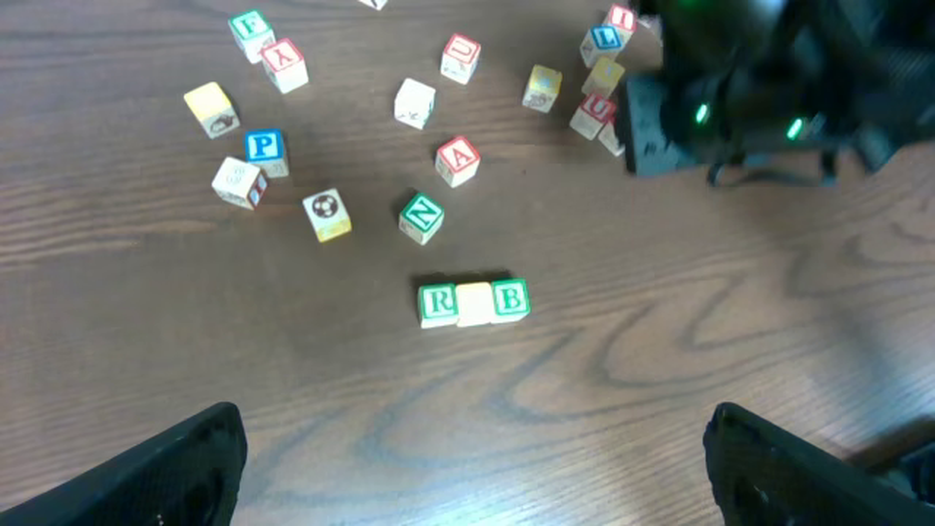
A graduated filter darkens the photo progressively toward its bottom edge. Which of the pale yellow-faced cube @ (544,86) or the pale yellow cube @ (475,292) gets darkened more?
the pale yellow cube
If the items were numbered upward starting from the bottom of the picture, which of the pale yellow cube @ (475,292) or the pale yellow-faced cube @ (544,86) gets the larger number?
the pale yellow-faced cube
